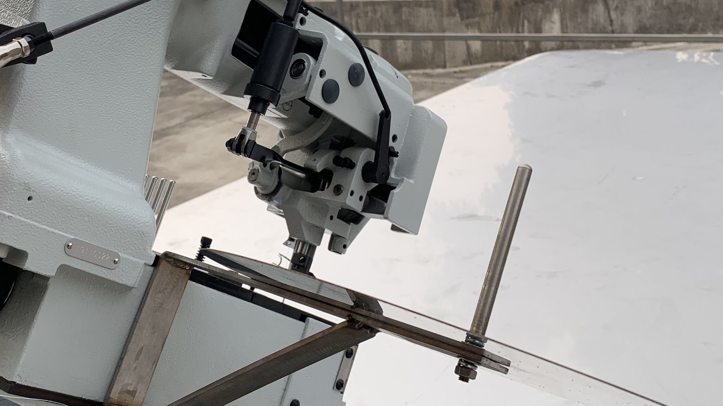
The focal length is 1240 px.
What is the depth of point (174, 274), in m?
1.018
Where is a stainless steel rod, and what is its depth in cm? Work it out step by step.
Pixel: (500, 252)
Edges: (476, 336), (526, 165)
Size in the image = sqrt((526 - 476)^2 + (336 - 165)^2) = 178 px
True size ≈ 15.9 cm
Depth = focal length * true size / size in the image = 1240 * 15.9 / 178 = 110.8 cm
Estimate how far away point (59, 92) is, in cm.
95.2
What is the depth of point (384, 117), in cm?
122.6
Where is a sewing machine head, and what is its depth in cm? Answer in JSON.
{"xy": [111, 72], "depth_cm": 98.6}
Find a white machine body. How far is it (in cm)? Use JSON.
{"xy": [99, 142], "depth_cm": 98.4}
